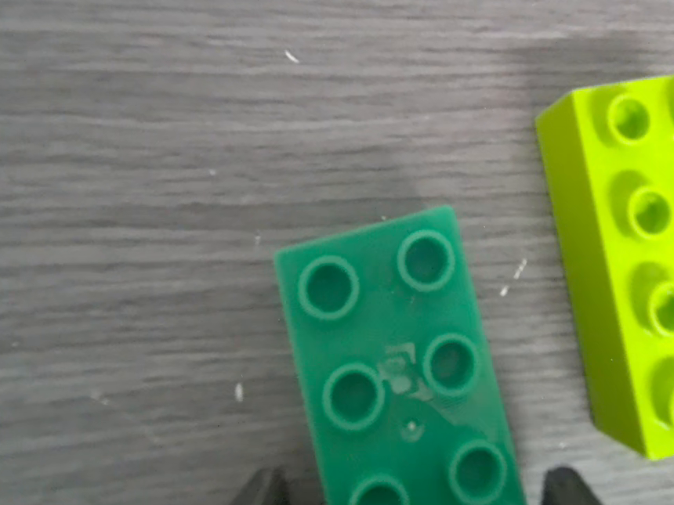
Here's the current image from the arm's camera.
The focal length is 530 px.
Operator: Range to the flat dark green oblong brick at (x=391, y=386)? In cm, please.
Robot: 8.2 cm
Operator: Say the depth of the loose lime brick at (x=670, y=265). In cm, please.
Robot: 8.5 cm
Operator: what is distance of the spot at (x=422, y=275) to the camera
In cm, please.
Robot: 8.4 cm
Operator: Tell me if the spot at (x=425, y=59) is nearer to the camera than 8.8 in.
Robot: Yes
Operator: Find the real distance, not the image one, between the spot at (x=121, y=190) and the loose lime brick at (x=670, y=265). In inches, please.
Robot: 3.9 in
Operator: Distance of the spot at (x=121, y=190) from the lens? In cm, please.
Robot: 10.4 cm
